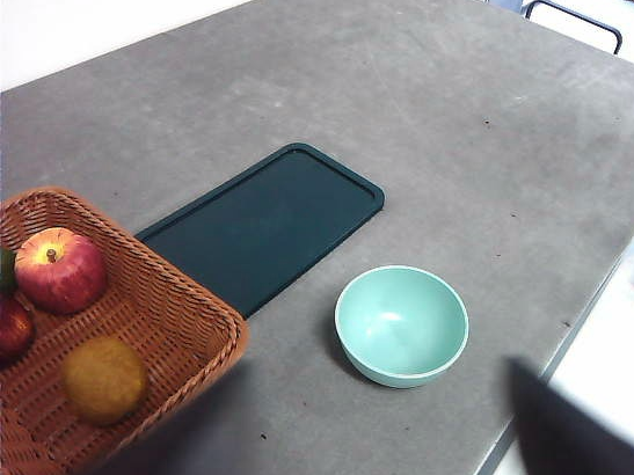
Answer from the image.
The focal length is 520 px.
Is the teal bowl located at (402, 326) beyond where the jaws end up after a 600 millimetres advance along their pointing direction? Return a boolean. False
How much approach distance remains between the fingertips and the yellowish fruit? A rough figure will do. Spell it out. Two hundred forty-three millimetres.
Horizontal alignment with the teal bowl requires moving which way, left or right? Right.
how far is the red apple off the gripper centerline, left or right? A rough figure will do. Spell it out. Left: two hundred seventy-four millimetres.
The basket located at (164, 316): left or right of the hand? Left.
